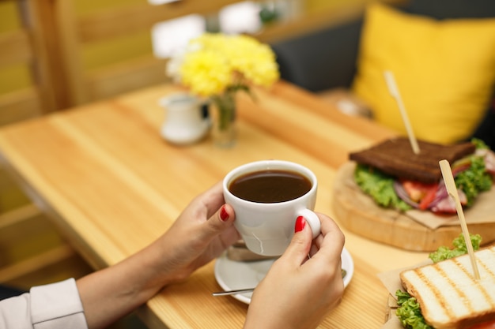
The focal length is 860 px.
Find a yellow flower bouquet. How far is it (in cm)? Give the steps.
Pixel: (224, 69)
Endpoints: (168, 73), (277, 66)
Size in the image = sqrt((277 - 168)^2 + (73 - 66)^2) = 109 px
Physical size: about 14.9 cm
Depth = focal length * physical size / size in the image = 860 * 14.9 / 109 = 117.6 cm
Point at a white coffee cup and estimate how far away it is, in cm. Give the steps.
Pixel: (271, 215)
Endpoints: (264, 255), (279, 160)
Size in the image = sqrt((279 - 264)^2 + (255 - 160)^2) = 96 px
Physical size: about 9.5 cm
Depth = focal length * physical size / size in the image = 860 * 9.5 / 96 = 85.1 cm
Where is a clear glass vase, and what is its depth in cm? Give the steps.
Pixel: (224, 119)
Endpoints: (224, 147), (225, 91)
Size in the image = sqrt((225 - 224)^2 + (147 - 91)^2) = 56 px
Physical size: about 7.8 cm
Depth = focal length * physical size / size in the image = 860 * 7.8 / 56 = 119.8 cm
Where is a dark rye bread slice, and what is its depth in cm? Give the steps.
Pixel: (410, 161)
Endpoints: (350, 158), (474, 151)
Size in the image = sqrt((474 - 350)^2 + (158 - 151)^2) = 124 px
Physical size: about 14.7 cm
Depth = focal length * physical size / size in the image = 860 * 14.7 / 124 = 102.0 cm
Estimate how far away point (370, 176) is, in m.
1.03
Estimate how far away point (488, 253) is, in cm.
86.7
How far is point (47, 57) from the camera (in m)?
1.56
